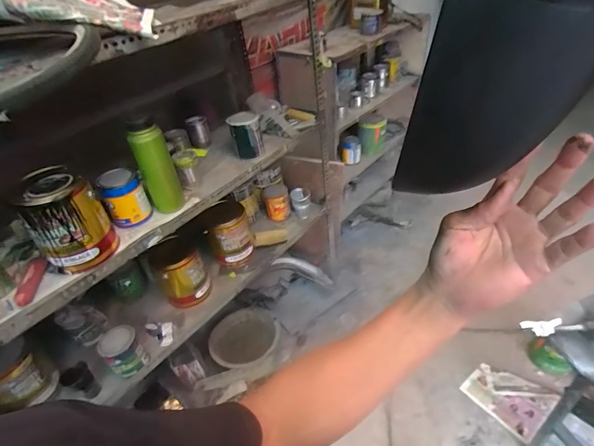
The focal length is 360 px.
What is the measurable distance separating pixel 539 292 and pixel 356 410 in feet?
6.08

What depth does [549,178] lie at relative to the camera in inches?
11.97

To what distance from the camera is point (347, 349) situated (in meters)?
0.38

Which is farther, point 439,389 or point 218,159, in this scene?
point 439,389

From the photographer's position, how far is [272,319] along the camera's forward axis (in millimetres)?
1625

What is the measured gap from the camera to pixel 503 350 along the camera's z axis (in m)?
1.50

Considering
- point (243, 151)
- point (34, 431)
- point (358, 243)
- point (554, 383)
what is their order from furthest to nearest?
point (358, 243), point (554, 383), point (243, 151), point (34, 431)

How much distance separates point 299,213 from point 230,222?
0.36m

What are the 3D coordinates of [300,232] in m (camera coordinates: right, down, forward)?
(0.013, 0.036, 1.458)

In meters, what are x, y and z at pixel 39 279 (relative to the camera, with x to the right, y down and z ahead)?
(-0.596, 0.131, 0.831)

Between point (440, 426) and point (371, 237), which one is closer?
point (440, 426)

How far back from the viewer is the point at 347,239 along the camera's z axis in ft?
6.92

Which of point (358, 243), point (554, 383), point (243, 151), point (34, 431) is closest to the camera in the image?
point (34, 431)

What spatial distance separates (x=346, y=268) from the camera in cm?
195.9

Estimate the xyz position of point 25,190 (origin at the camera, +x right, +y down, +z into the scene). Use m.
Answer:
(-0.582, -0.069, 0.771)

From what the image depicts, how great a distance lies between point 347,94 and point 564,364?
1449mm

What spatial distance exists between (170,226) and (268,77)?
3.226ft

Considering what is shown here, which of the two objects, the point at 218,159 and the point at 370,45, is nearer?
the point at 218,159

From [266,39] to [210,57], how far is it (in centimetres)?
31.0

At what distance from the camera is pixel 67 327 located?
107.5cm

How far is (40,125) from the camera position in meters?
1.13

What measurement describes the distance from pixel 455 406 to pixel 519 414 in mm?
223

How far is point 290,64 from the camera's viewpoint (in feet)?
4.99
